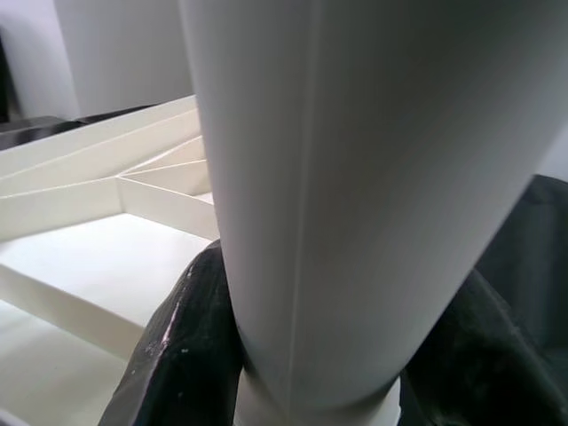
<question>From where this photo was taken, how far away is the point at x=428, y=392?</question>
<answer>6.1 centimeters</answer>
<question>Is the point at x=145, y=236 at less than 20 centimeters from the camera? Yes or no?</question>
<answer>No</answer>
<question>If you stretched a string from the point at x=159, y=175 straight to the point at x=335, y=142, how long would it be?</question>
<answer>27.5 centimeters</answer>
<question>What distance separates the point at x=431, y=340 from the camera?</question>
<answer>6.0 centimeters</answer>
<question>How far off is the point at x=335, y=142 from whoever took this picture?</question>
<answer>4.7 centimeters</answer>
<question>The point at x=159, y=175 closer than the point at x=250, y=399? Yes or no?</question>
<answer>No</answer>
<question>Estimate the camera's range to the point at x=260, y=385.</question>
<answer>6.6 centimeters</answer>
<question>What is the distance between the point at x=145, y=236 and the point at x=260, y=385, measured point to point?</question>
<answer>20.2 centimeters</answer>
